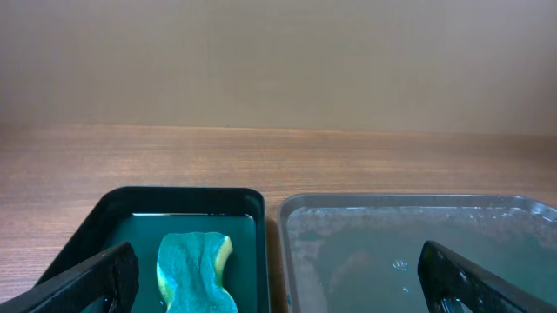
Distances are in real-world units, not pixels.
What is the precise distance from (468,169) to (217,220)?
46.5 cm

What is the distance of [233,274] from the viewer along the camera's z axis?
28.7 cm

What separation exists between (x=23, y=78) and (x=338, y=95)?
0.596m

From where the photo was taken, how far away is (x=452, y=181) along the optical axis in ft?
1.575

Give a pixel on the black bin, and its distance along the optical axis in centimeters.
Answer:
(123, 202), 33.8 centimeters

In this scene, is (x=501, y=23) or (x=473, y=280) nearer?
(x=473, y=280)

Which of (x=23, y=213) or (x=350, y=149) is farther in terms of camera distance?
(x=350, y=149)

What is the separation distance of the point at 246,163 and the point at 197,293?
27.2 cm

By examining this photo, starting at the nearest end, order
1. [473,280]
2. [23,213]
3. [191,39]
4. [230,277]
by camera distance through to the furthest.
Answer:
[473,280] → [230,277] → [23,213] → [191,39]

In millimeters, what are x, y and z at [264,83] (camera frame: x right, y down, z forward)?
(-30, -147, 563)

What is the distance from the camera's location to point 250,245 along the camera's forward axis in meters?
0.322

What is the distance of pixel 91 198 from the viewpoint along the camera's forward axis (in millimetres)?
375

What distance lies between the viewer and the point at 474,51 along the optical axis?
22.60 inches

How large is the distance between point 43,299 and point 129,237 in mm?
290

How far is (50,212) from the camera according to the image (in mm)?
347

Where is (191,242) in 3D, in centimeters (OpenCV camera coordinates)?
(-8.6, 8.3, 27.7)

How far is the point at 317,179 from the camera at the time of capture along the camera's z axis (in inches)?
17.95

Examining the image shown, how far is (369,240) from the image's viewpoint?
342 millimetres
